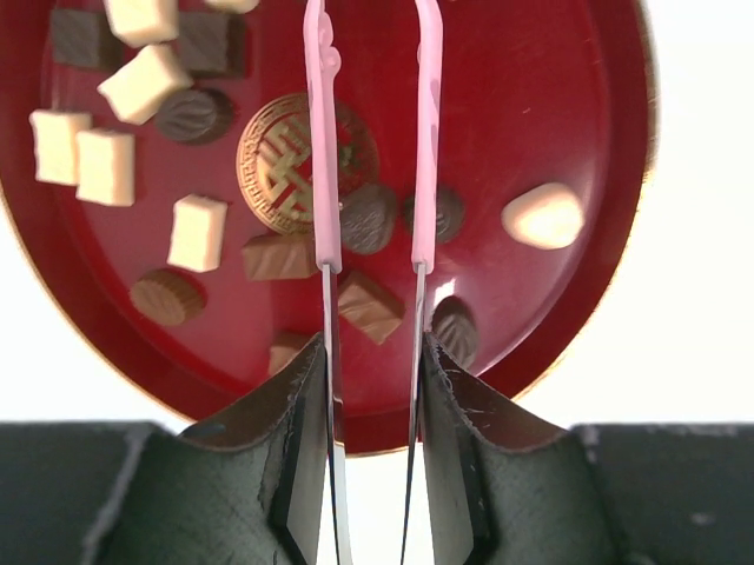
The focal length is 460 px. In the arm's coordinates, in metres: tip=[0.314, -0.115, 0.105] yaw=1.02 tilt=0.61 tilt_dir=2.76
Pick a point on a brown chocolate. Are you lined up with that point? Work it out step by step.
Brown chocolate: pixel (368, 305)
Where the gripper would land if lowered straight down: (398, 271)
Error right in the image ~ -0.013 m
Error up in the image ~ -0.013 m
Image right, in the arm's axes = (cos(yaw), sin(yaw)) = (cos(1.02), sin(1.02)) = (0.523, 0.852)
Image up, in the arm's axes = (-sin(yaw), cos(yaw)) = (-0.852, 0.523)
Move = error right * image right + error up * image up = -0.013 * (0.523, 0.852) + (-0.013) * (-0.852, 0.523) = (0.004, -0.018) m
New position = tip + move = (0.314, -0.115) + (0.004, -0.018) = (0.318, -0.133) m
Length of the move = sqrt(0.004**2 + (-0.018)**2) = 0.018 m
Lined up (within 0.02 m)? 0.018 < 0.02, so yes
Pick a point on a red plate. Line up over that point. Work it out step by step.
Red plate: pixel (548, 81)
Where the gripper would land if lowered straight down: (398, 271)
Error right in the image ~ 0.067 m
Error up in the image ~ 0.089 m
Image right, in the arm's axes = (cos(yaw), sin(yaw)) = (cos(1.02), sin(1.02)) = (0.523, 0.852)
Image up, in the arm's axes = (-sin(yaw), cos(yaw)) = (-0.852, 0.523)
Move = error right * image right + error up * image up = 0.067 * (0.523, 0.852) + 0.089 * (-0.852, 0.523) = (-0.041, 0.104) m
New position = tip + move = (0.314, -0.115) + (-0.041, 0.104) = (0.273, -0.011) m
Length of the move = sqrt((-0.041)**2 + 0.104**2) = 0.112 m
Lined up to begin with (within 0.02 m)? 0.112 >= 0.02, so no
